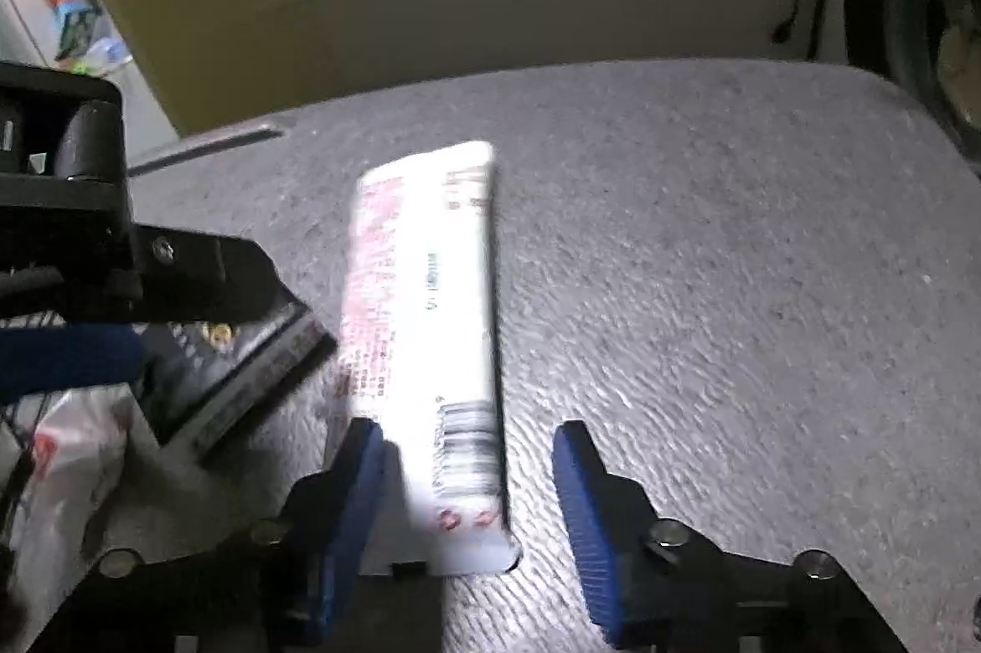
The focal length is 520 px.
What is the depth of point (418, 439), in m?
0.132
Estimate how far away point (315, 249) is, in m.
0.187
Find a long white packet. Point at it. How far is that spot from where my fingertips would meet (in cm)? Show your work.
Where the fingertips would meet: at (470, 446), depth ≈ 12.9 cm
Long white packet: at (423, 342), depth ≈ 14.3 cm
Forward = object depth − fingertip depth = 14.3 − 12.9 = 1.4 cm
Right of the fingertips ≈ -1.3 cm
Down from the fingertips ≈ -2.6 cm
Distance = √(forward² + right² + down²) = √(1.4² + (-1.3)² + (-2.6)²) = 3.2 cm
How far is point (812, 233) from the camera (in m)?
0.150
